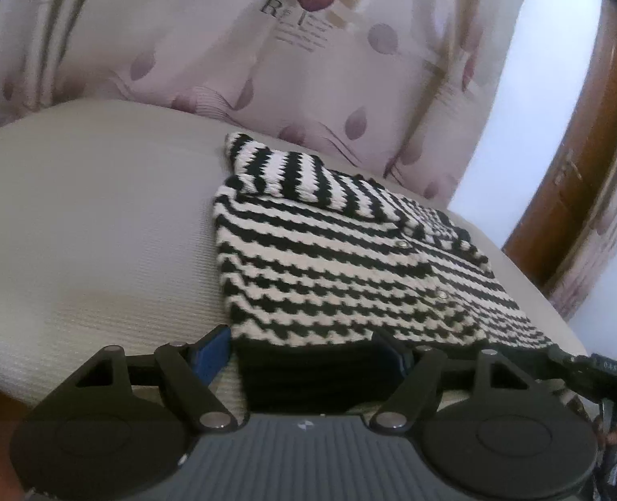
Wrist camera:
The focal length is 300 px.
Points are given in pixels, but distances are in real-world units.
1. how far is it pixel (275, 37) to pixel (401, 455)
They're about 64.3 centimeters apart.
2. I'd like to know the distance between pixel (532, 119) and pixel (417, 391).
Estimated: 109.9 centimeters.
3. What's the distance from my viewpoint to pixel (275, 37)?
Somewhere near 48.5 centimeters.
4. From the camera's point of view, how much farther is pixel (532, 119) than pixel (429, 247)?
About 31.0 centimeters further away.
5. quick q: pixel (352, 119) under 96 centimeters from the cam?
Yes.
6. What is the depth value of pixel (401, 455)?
Approximately 4.7 centimeters.
